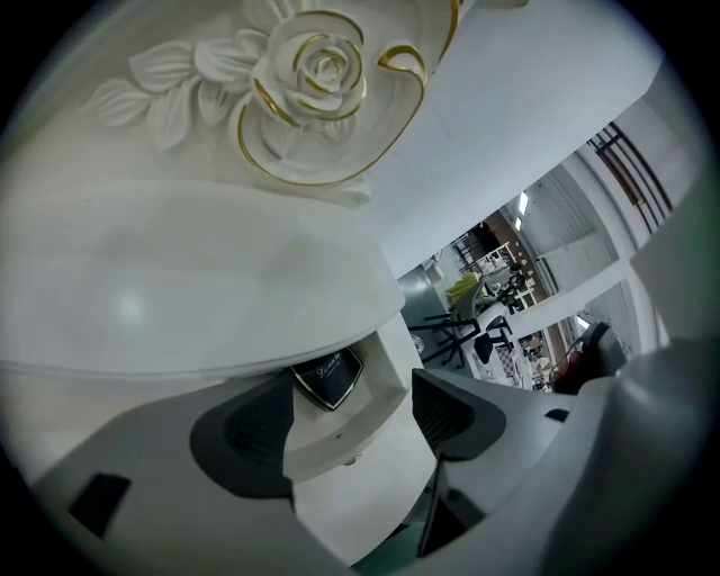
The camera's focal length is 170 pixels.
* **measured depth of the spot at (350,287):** 13.8 centimeters.
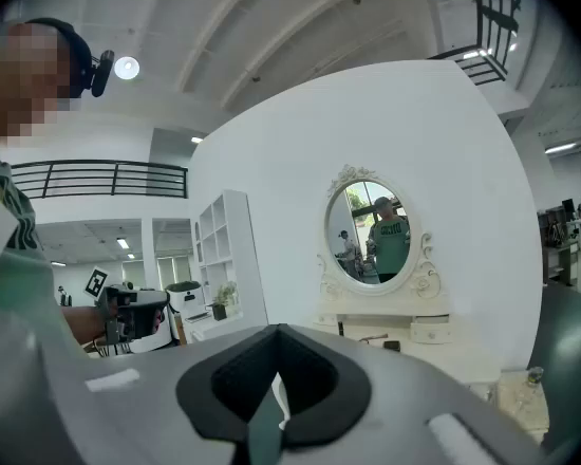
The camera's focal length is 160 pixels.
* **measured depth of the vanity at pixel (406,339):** 48.2 centimeters.
